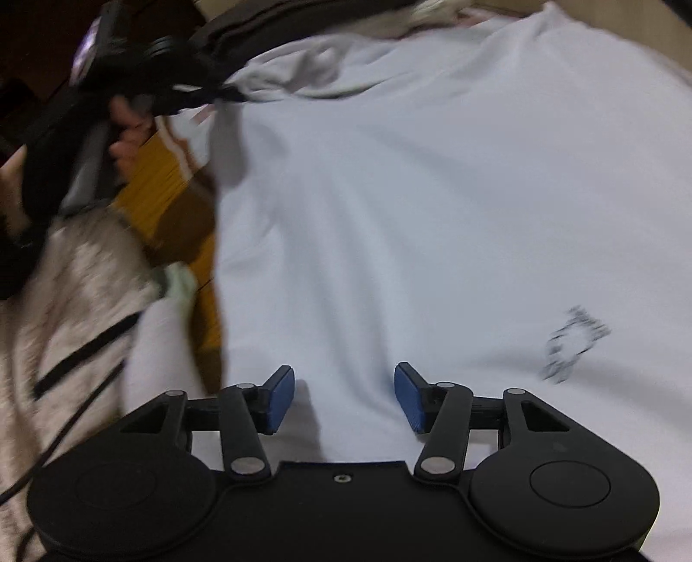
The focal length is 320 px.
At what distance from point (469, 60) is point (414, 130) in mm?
149

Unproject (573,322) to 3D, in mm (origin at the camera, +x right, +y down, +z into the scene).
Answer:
(118, 13, 134)

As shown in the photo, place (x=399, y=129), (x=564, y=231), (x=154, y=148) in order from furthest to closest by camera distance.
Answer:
(x=154, y=148), (x=399, y=129), (x=564, y=231)

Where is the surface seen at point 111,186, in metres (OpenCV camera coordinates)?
(-0.179, -0.087, 0.206)

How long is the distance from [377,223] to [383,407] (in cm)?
11.4

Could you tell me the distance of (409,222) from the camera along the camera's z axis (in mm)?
199

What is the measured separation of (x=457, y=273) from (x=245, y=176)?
21.8 cm

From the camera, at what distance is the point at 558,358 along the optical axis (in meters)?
0.130

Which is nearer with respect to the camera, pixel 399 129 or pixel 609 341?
pixel 609 341

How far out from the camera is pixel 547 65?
0.225 m

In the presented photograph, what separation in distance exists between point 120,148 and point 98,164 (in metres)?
0.026

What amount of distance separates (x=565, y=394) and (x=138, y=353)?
0.244 m

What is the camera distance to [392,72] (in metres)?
0.302

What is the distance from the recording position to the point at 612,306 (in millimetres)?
128

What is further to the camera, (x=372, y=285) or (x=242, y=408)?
(x=372, y=285)

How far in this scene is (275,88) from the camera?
0.319m

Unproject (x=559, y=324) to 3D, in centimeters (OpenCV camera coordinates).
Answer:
(11.0, 1.4, 13.7)

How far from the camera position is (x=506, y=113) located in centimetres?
21.3

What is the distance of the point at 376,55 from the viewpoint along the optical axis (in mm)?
338

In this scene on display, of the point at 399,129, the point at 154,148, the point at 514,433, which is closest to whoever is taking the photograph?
the point at 514,433

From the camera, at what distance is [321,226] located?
0.733 ft

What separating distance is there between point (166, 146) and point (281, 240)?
1.388 feet
